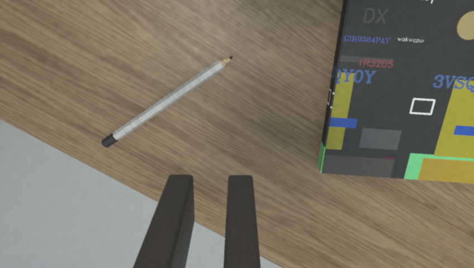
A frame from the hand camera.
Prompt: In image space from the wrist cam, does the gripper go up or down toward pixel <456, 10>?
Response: up

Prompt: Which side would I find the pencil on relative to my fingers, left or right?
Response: left

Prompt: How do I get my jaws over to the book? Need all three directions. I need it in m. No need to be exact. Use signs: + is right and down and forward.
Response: 0.13, -0.01, 0.12

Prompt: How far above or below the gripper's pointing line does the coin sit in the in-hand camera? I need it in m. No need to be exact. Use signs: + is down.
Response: -0.06

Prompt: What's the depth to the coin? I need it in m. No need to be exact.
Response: 0.23

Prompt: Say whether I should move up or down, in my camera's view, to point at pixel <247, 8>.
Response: up

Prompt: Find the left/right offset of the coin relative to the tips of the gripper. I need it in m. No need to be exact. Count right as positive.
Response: 0.16

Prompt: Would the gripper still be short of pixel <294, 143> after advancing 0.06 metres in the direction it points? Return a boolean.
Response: True

